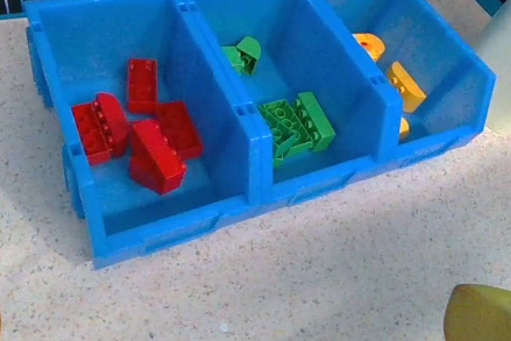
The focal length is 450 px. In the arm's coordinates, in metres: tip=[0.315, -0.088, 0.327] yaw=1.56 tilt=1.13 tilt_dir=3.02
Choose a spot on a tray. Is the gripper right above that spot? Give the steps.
Tray: pixel (167, 232)
Spot straight below the gripper: below the picture
Error right in the picture: about 0.011 m
Error up in the picture: about 0.139 m
Picture right, in the arm's axes = (cos(yaw), sin(yaw)) = (cos(1.56), sin(1.56)) = (0.011, 1.000)
Picture up, in the arm's axes = (-sin(yaw), cos(yaw)) = (-1.000, 0.011)
Move = error right * picture right + error up * picture up = 0.011 * (0.011, 1.000) + 0.139 * (-1.000, 0.011) = (-0.139, 0.013) m
Goal = tip + move = (0.315, -0.088) + (-0.139, 0.013) = (0.176, -0.075) m
Length of the move = sqrt((-0.139)^2 + 0.013^2) = 0.140 m
Lined up (within 0.02 m)? 0.140 >= 0.02, so no
